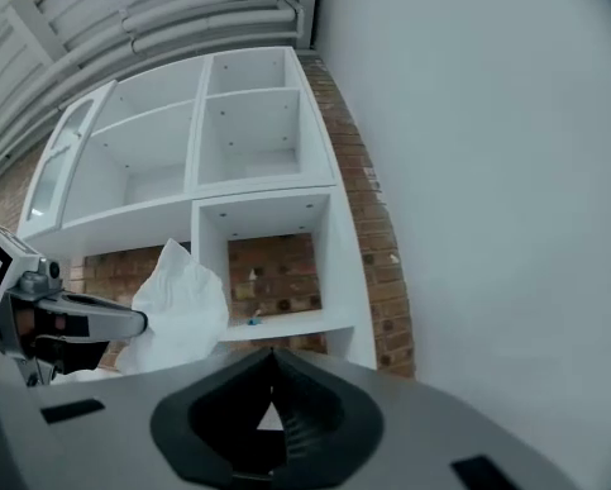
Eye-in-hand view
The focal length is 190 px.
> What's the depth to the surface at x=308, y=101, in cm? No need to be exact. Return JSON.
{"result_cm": 42}
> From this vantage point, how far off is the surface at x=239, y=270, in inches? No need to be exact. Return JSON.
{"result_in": 23}
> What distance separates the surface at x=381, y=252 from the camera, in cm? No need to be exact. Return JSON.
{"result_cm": 67}
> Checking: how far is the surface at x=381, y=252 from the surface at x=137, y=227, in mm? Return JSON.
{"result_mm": 748}
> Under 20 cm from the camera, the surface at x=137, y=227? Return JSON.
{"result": false}
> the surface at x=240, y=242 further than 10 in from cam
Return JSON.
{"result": true}
